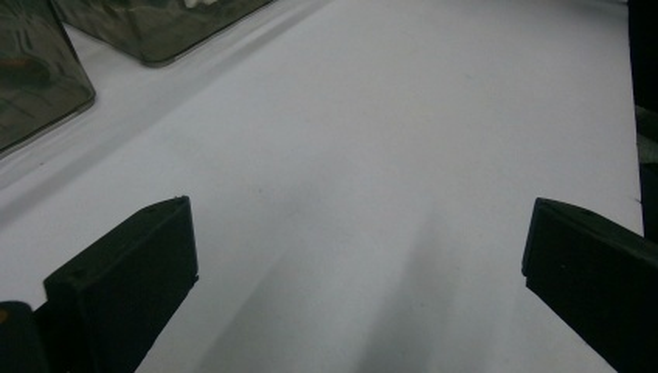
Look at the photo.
Prompt: What depth would a depth sensor at the camera report for the spot at pixel (467, 25)?
A: 0.276 meters
B: 0.479 meters
Response: A

Prompt: From this vantage point, how far off is the spot at pixel (249, 247)?
A: 0.293 meters
B: 0.061 meters
C: 0.028 meters
D: 0.134 meters
Response: D

Prompt: I'm wondering how far the spot at pixel (249, 247) is from the spot at pixel (615, 53).
A: 1.972 meters
B: 1.090 meters
C: 0.333 meters
D: 0.602 meters
Response: C

Prompt: Measure the spot at pixel (42, 241) to the spot at pixel (272, 277), straight line.
A: 0.043 meters
B: 0.022 meters
C: 0.086 meters
Response: C

